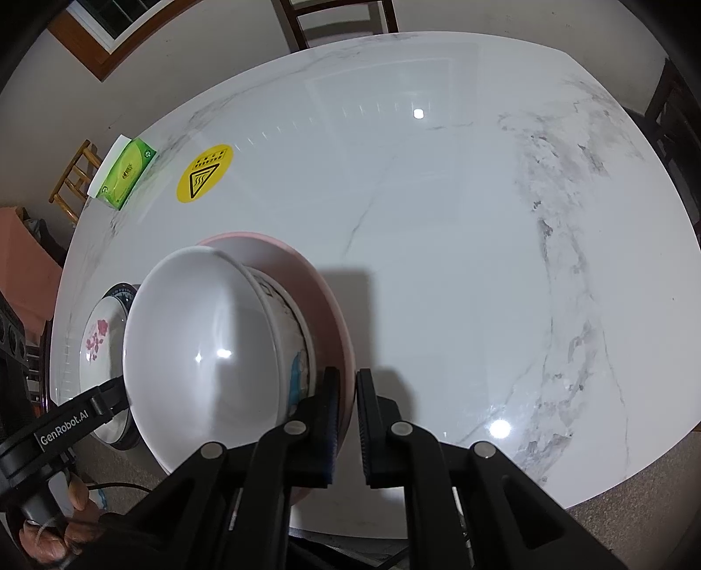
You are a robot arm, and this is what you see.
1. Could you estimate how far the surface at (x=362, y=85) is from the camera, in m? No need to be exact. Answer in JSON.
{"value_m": 0.29}
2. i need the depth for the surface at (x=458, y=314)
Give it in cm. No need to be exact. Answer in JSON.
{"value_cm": 18}
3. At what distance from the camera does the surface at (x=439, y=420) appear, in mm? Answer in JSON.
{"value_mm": 157}
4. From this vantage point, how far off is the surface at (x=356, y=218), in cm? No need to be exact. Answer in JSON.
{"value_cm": 22}
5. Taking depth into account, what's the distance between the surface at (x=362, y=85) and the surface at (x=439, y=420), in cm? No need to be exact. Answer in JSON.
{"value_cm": 38}
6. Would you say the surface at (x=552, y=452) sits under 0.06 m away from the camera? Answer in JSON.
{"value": false}
